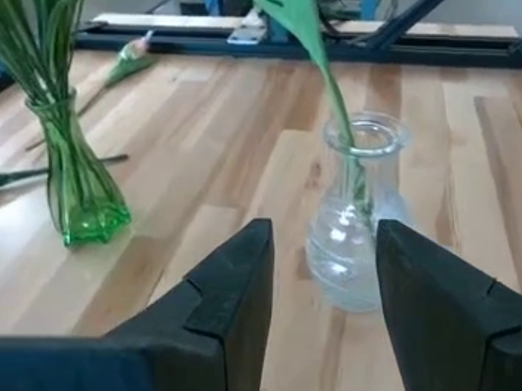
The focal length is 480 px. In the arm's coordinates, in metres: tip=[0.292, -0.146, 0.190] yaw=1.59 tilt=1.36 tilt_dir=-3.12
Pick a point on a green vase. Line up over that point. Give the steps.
Green vase: pixel (83, 193)
Where the gripper would land: below the picture
Offset right in the picture ≈ -0.183 m
Offset up in the picture ≈ 0.242 m
Picture right, in the arm's axes = (cos(yaw), sin(yaw)) = (cos(1.59), sin(1.59)) = (-0.019, 1.000)
Picture up, in the arm's axes = (-sin(yaw), cos(yaw)) = (-1.000, -0.019)
Move = offset right × picture right + offset up × picture up = -0.183 × (-0.019, 1.000) + 0.242 × (-1.000, -0.019) = (-0.239, -0.188) m
New position = tip + move = (0.292, -0.146) + (-0.239, -0.188) = (0.053, -0.334) m
Distance to move = √((-0.239)² + (-0.188)²) = 0.304 m
Lined up before moving (within 0.02 m)? 0.304 ≥ 0.02, so no
